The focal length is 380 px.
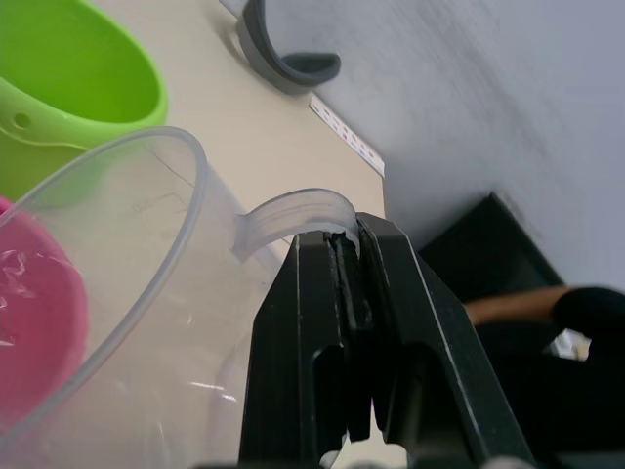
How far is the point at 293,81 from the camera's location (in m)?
0.577

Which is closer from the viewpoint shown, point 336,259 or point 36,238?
point 336,259

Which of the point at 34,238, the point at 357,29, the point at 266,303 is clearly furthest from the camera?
the point at 357,29

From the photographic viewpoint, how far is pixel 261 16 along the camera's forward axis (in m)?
0.521

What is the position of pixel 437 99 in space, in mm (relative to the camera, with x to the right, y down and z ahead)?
(242, -254, 730)

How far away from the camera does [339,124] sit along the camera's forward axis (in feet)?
2.411

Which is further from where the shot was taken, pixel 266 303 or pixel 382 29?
pixel 382 29

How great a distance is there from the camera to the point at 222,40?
560mm

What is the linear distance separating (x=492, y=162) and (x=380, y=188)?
0.864 feet

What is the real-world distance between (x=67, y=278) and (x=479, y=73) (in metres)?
0.742

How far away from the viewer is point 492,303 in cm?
81.0

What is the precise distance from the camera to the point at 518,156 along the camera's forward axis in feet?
2.604

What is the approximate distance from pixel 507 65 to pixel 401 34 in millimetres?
202

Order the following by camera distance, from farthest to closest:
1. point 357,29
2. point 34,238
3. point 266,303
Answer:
point 357,29, point 34,238, point 266,303

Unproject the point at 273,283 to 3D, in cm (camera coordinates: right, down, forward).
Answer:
(-0.7, 0.9, 6.7)

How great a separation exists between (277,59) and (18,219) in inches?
18.67

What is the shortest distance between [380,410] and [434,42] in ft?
2.377

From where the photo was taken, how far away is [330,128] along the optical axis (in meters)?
0.703

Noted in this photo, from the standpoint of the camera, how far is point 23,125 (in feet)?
0.551

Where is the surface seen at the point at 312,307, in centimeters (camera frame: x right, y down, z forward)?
(0.0, 1.2, 6.1)

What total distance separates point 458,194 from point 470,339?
868 mm

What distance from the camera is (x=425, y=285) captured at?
64 millimetres

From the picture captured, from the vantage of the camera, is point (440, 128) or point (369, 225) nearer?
point (369, 225)
